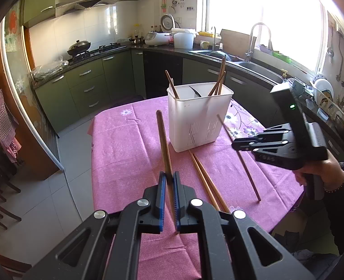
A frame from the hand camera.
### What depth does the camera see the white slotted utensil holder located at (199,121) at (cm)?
29.8 cm

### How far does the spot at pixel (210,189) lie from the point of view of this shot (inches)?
11.3 in

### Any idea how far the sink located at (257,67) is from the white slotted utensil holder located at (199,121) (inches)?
42.8 in

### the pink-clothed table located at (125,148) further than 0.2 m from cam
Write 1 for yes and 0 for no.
1

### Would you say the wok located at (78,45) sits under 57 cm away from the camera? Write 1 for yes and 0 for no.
0

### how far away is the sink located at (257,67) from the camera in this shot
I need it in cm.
90.3 cm

